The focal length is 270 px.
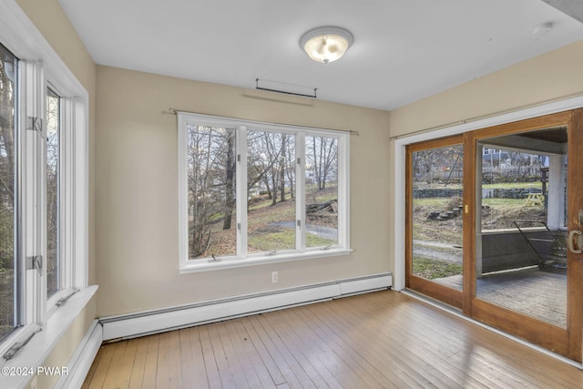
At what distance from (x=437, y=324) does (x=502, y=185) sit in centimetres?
156

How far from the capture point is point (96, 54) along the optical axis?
7.47 feet

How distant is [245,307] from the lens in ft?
9.82

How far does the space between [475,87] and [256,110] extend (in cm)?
232

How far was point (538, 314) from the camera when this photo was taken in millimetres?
2414

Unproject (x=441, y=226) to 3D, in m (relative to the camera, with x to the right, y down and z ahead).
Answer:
(1.86, 0.40, 3.37)

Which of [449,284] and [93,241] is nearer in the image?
[93,241]

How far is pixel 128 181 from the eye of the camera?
101 inches

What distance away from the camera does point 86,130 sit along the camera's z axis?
7.23 ft

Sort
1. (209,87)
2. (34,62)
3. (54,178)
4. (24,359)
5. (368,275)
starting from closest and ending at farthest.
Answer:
(24,359)
(34,62)
(54,178)
(209,87)
(368,275)

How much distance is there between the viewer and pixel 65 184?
2086 mm

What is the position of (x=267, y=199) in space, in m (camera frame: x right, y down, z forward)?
(-0.29, 0.05, 3.26)

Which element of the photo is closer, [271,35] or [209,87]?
[271,35]

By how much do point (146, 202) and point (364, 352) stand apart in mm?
2421

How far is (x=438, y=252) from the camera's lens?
341cm

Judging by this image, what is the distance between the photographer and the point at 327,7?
1.73 metres

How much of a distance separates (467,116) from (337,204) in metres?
1.77

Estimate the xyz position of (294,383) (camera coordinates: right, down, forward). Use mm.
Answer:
(23, 1362, 1959)

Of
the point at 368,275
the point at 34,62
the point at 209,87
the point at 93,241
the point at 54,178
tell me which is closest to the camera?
the point at 34,62

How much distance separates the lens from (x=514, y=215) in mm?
2648

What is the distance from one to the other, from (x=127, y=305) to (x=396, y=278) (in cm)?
327

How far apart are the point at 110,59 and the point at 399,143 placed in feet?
11.2

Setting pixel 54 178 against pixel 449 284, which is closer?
pixel 54 178
